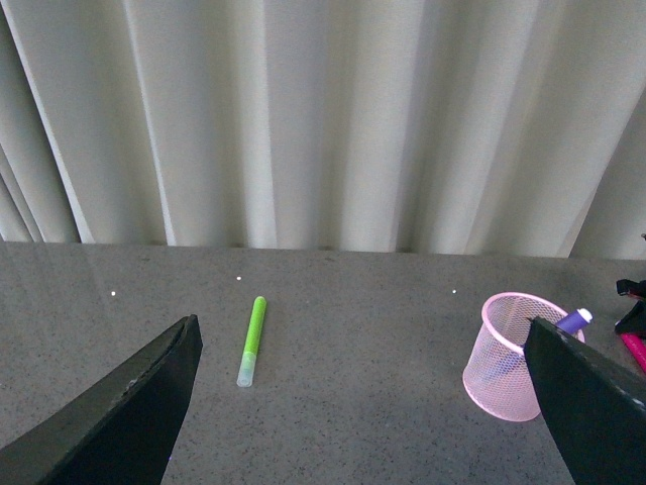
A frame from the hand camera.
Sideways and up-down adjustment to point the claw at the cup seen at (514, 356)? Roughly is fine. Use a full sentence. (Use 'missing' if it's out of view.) The gripper is lined up with the cup seen at (514, 356) once it moves 6 inches right and 8 inches down.
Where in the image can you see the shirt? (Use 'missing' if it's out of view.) missing
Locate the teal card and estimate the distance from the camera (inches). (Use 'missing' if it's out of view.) missing
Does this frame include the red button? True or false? False
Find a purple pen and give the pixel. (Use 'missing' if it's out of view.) (574, 321)
